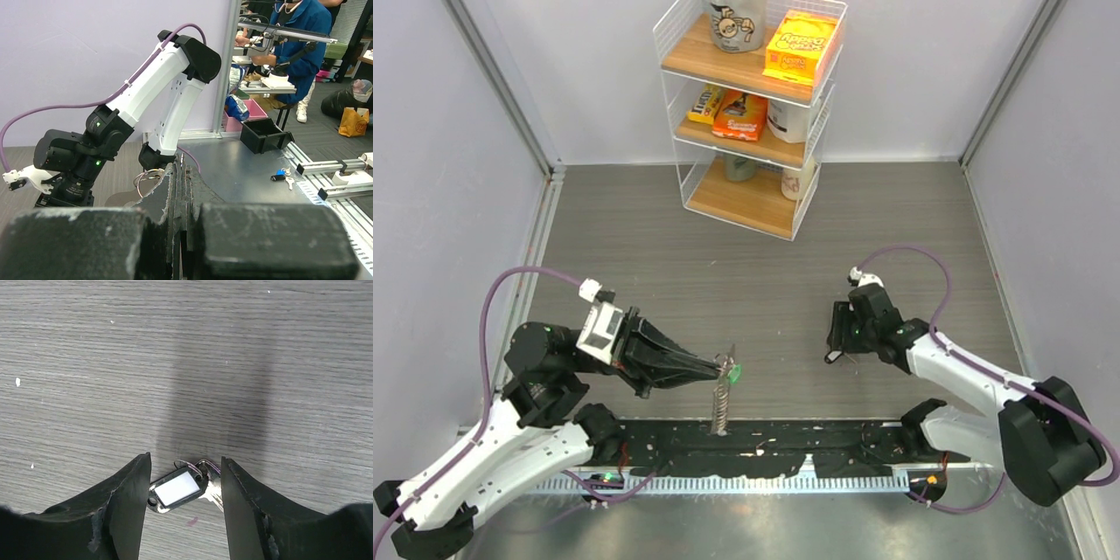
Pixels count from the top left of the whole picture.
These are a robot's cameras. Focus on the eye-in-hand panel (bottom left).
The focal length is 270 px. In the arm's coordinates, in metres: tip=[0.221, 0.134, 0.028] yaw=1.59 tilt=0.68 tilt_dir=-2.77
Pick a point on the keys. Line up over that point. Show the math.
Keys: pixel (178, 489)
Going straight down, the gripper lands at: (192, 454)
Offset right in the image ≈ -0.007 m
Offset up in the image ≈ -0.023 m
Image right, in the arm's axes = (cos(yaw), sin(yaw)) = (cos(1.59), sin(1.59)) = (-0.019, 1.000)
Image up, in the arm's axes = (-sin(yaw), cos(yaw)) = (-1.000, -0.019)
Move = offset right × image right + offset up × image up = -0.007 × (-0.019, 1.000) + (-0.023) × (-1.000, -0.019) = (0.023, -0.007) m
Goal = tip + move = (0.221, 0.134) + (0.023, -0.007) = (0.244, 0.127) m
Length of the move = √(0.023² + (-0.007)²) = 0.024 m
Lined up to begin with (within 0.02 m)? 0.024 ≥ 0.02, so no
